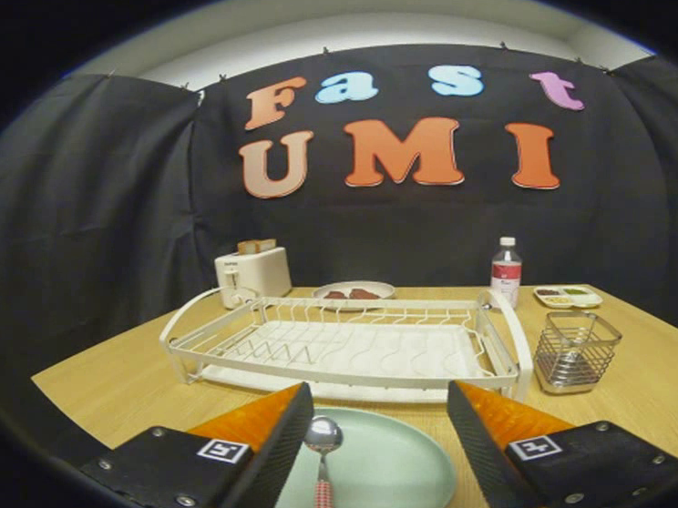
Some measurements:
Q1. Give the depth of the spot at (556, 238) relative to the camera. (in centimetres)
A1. In camera coordinates, the spot at (556, 238) has a depth of 70.3 centimeters.

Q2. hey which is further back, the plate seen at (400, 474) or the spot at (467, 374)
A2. Depth comparison of the plate seen at (400, 474) and the spot at (467, 374): the farther is the spot at (467, 374).

